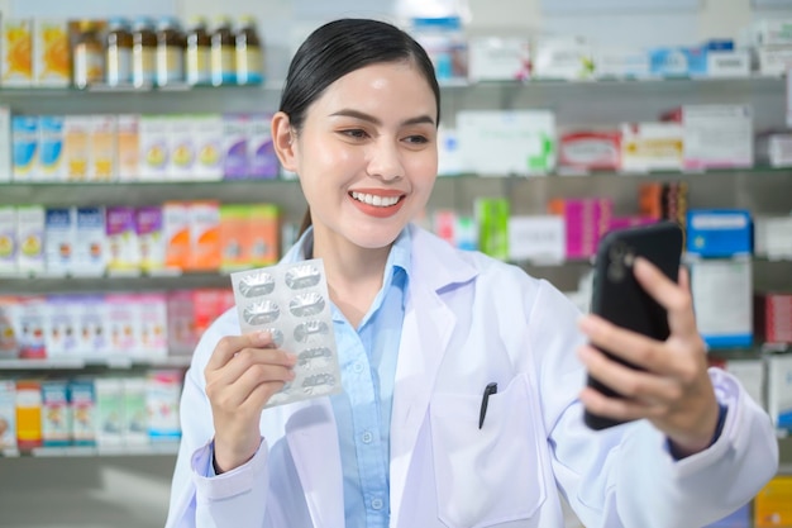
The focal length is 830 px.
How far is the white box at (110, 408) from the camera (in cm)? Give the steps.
Opposite edges: (109, 378), (111, 446)
True span ≈ 31.1 cm
Apparent span = √((111 − 109)² + (446 − 378)²) = 68 px
Distance = focal length × true span / apparent span = 830 × 31.1 / 68 = 379.6 cm
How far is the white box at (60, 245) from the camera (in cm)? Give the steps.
Opposite edges: (60, 208), (60, 274)
True span ≈ 29.9 cm
Apparent span = 274 − 208 = 66 px
Distance = focal length × true span / apparent span = 830 × 29.9 / 66 = 376.0 cm
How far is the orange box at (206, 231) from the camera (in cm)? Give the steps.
Opposite edges: (205, 200), (204, 270)
True span ≈ 31.4 cm
Apparent span = √((205 − 204)² + (270 − 200)²) = 70 px
Distance = focal length × true span / apparent span = 830 × 31.4 / 70 = 372.3 cm
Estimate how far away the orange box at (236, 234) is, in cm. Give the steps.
Opposite edges: (234, 204), (234, 270)
True span ≈ 29.7 cm
Apparent span = 270 − 204 = 66 px
Distance = focal length × true span / apparent span = 830 × 29.7 / 66 = 373.5 cm
